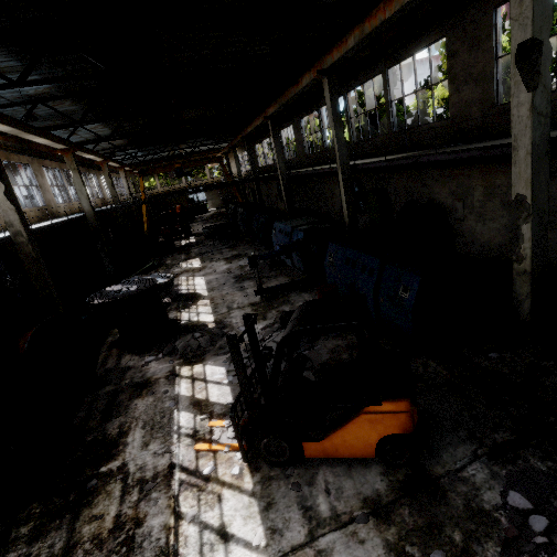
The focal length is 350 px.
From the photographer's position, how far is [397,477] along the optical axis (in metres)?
5.01

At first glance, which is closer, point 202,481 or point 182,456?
point 202,481

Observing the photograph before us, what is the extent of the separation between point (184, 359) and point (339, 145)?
10485mm

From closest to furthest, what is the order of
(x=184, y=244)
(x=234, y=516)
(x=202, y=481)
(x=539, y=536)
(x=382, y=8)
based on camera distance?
1. (x=539, y=536)
2. (x=234, y=516)
3. (x=202, y=481)
4. (x=382, y=8)
5. (x=184, y=244)

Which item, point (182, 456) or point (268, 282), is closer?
point (182, 456)

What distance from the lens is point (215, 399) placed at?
7857 mm

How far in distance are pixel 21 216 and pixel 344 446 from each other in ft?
43.3

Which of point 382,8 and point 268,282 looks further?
point 268,282

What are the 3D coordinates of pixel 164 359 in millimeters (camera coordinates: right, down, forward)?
(-3203, 2290, 10321)

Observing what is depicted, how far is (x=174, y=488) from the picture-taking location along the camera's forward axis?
5.81 meters

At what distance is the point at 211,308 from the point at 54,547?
8697 millimetres

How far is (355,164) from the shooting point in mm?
14583

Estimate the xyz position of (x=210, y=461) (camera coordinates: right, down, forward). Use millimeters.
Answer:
(-1154, 3137, 6171)

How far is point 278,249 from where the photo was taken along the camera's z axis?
13.3 metres

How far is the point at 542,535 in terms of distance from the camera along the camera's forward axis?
3730mm

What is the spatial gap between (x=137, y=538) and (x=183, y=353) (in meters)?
5.49

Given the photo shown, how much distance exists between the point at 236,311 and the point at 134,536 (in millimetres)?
7908

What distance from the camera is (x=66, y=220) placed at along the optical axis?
62.1 feet

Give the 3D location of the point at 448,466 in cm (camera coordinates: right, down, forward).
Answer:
(246, 271, 496)

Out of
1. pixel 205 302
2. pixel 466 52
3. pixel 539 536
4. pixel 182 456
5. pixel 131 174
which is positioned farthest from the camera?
pixel 131 174

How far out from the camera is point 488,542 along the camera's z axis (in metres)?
3.94

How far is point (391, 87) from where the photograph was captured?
15071mm

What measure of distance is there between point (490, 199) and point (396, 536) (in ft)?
35.4
